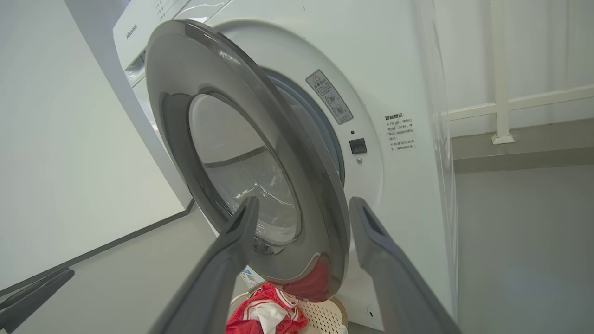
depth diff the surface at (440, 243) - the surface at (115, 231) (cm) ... -120.0
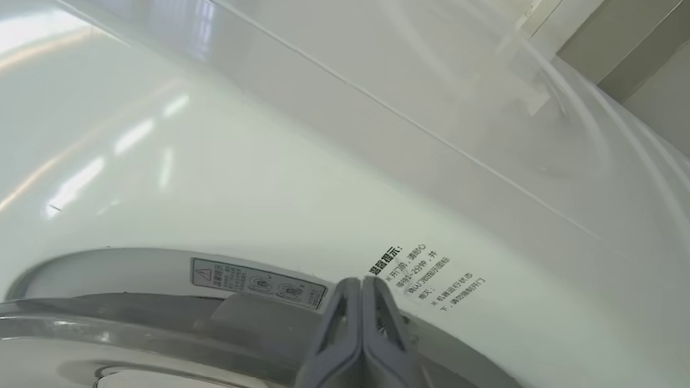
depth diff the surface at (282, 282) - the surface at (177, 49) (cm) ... 4.4
